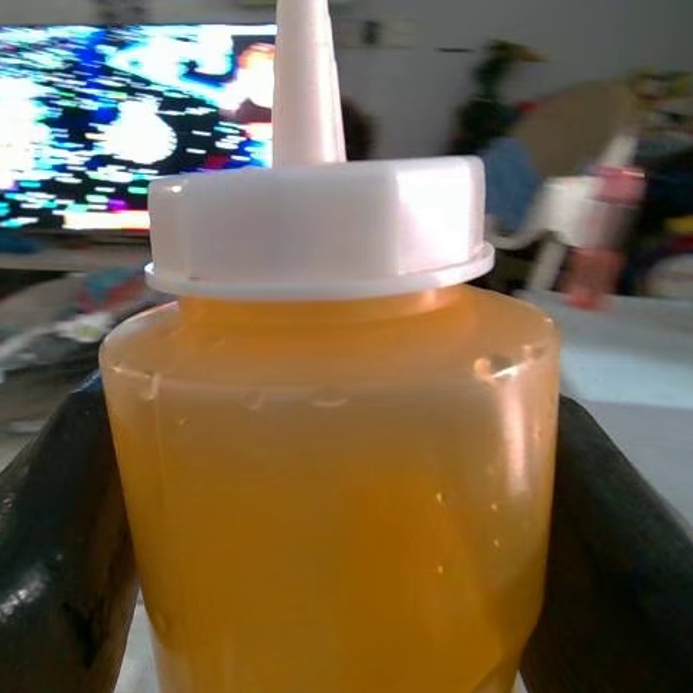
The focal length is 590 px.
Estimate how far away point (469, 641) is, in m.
0.06
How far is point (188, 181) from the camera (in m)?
0.06
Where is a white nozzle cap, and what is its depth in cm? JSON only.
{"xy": [303, 230], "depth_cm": 5.7}
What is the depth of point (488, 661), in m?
0.06
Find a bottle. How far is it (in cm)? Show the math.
Location: (325, 314)
Edges: (104, 346), (558, 346)
Span in the image = 558 − 104 = 454 px
Real span ≈ 5.0 cm
Depth = focal length × real span ÷ span in the image = 590 × 5.0 ÷ 454 = 6.5 cm
